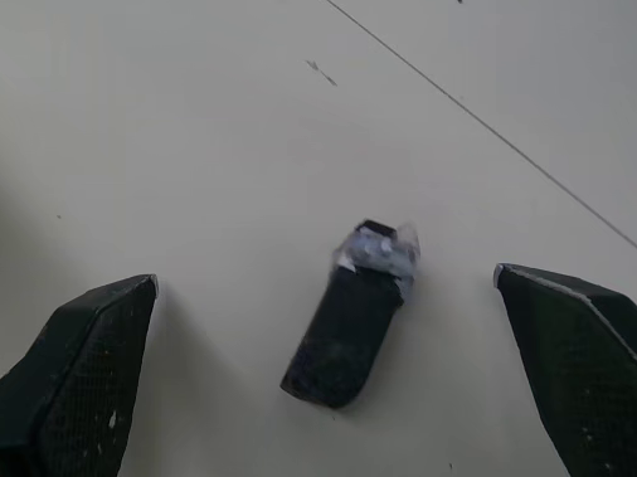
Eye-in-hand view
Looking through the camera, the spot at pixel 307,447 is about 10 centimetres away.
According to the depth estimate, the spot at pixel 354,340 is 10 centimetres from the camera.
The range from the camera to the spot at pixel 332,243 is 12 centimetres.
